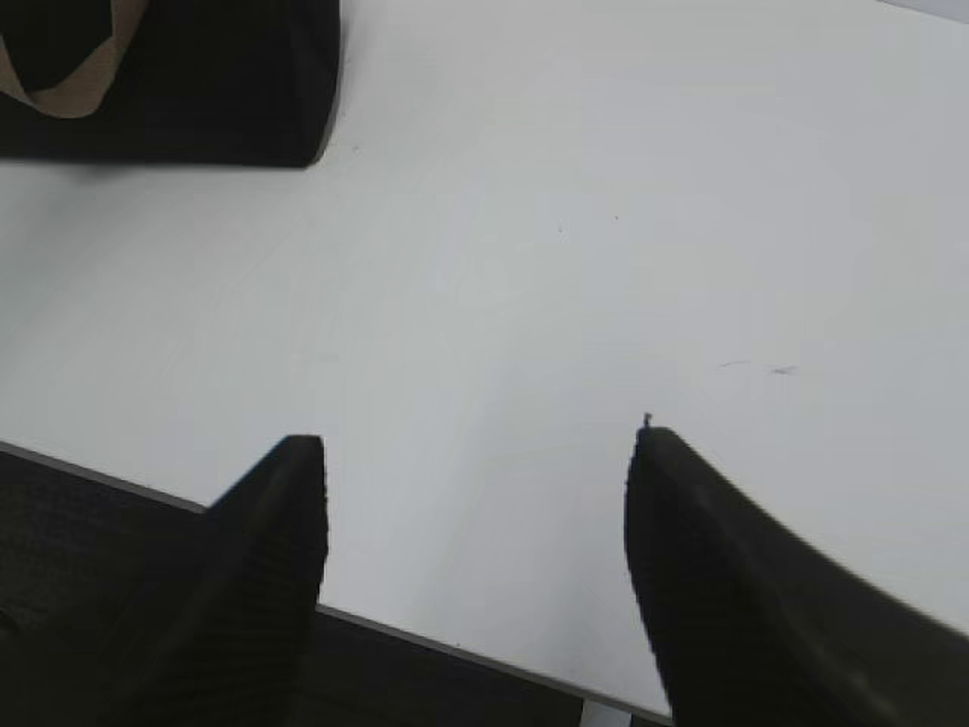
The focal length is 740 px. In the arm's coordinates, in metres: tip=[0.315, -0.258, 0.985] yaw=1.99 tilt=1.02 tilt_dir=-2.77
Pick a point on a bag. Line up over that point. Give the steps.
Bag: at (214, 82)
Where the gripper would land: (432, 702)
Gap right in the picture ≈ -0.126 m
Gap up in the picture ≈ 0.294 m
Picture right, in the arm's axes = (cos(yaw), sin(yaw)) = (cos(1.99), sin(1.99)) = (-0.407, 0.913)
Picture up, in the arm's axes = (-sin(yaw), cos(yaw)) = (-0.913, -0.407)
Move = gap right · picture right + gap up · picture up = -0.126 · (-0.407, 0.913) + 0.294 · (-0.913, -0.407) = (-0.217, -0.235) m
Target = tip + move = (0.315, -0.258) + (-0.217, -0.235) = (0.098, -0.493) m
Length of the move = √((-0.217)² + (-0.235)²) = 0.320 m
Lined up to begin with (within 0.02 m)? 0.320 ≥ 0.02, so no
